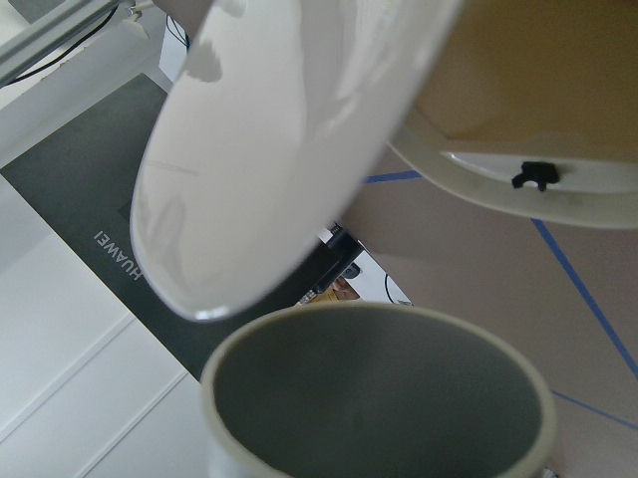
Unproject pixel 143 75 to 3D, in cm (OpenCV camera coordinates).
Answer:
(-34.5, -31.7, 89.8)

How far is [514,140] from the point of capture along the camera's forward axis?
0.542 ft

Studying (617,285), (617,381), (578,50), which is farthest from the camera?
(617,381)

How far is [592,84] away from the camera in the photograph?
0.866 ft

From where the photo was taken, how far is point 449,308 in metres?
0.706

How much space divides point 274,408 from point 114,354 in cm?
257.4

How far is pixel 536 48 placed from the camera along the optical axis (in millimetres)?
273

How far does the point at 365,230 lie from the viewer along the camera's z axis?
724 mm

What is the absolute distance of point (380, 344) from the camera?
149 millimetres

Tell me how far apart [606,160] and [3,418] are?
2.744 metres

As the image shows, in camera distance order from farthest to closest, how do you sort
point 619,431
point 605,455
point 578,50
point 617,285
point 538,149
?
point 605,455
point 619,431
point 617,285
point 578,50
point 538,149

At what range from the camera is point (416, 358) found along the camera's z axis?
0.478 feet

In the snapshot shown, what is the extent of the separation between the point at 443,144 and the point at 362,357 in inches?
3.76

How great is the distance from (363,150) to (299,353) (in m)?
0.075

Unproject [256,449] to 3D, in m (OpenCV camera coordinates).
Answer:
(-0.018, 0.061, 0.132)

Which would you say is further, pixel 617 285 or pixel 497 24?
pixel 617 285

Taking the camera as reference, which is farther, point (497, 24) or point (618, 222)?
point (497, 24)

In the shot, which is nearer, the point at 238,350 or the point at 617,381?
the point at 238,350

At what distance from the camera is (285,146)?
215mm

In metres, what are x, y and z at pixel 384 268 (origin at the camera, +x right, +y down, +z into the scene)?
(0.111, 0.053, 0.796)

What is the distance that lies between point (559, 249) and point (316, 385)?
32.8 centimetres

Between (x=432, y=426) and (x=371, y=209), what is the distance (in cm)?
51.2

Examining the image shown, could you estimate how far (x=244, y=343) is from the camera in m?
0.131
